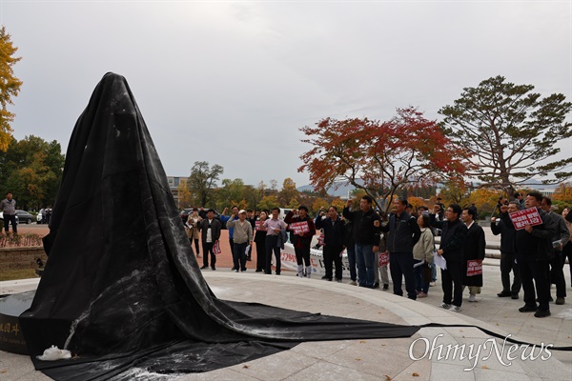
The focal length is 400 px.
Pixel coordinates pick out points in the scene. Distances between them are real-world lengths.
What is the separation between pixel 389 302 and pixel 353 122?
905 centimetres

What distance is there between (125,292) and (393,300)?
4.02 meters

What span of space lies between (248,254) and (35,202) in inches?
1963

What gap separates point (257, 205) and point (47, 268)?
61.7 meters

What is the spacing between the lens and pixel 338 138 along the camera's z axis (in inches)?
537

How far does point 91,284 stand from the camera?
11.8 feet

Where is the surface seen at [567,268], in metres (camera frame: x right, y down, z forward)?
(9.64, 2.66, 13.62)

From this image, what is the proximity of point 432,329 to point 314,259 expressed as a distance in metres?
7.33

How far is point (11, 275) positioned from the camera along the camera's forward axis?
1041 centimetres

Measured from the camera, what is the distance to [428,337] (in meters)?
4.14

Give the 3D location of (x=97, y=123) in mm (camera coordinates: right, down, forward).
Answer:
(-1953, -697, 4125)

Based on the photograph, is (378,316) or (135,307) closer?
(135,307)

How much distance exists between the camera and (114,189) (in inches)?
152

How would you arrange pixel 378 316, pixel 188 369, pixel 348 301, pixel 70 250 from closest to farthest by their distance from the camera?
pixel 188 369 < pixel 70 250 < pixel 378 316 < pixel 348 301

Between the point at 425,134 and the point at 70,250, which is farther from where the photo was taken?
the point at 425,134

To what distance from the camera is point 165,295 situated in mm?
3807

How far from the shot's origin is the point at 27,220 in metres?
39.1

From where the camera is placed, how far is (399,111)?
1378cm

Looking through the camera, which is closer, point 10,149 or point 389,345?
point 389,345

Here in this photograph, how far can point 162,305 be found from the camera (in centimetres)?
377

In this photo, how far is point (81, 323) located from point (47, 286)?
579mm

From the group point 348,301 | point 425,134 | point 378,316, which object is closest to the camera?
point 378,316

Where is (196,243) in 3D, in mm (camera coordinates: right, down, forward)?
(-3174, 1884, 14164)
